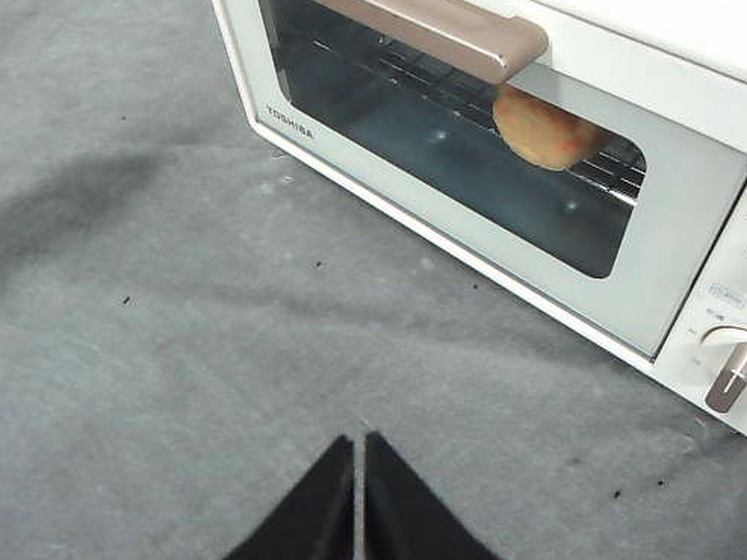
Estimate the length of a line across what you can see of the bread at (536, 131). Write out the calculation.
Physical size ≈ 4.9 cm
Edge pixels: (493, 112), (591, 157)
Size in pixels = √((591 − 493)² + (157 − 112)²) = 108 px
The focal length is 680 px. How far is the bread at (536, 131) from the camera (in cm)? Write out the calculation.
Distance = focal length × physical size / size in pixels = 680 × 4.9 / 108 = 30.9 cm
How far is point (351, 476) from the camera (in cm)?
10.8
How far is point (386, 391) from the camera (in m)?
0.383
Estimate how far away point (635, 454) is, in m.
0.349
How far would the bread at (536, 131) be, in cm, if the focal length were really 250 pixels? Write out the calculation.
Distance = focal length × physical size / size in pixels = 250 × 4.9 / 108 = 11.3 cm
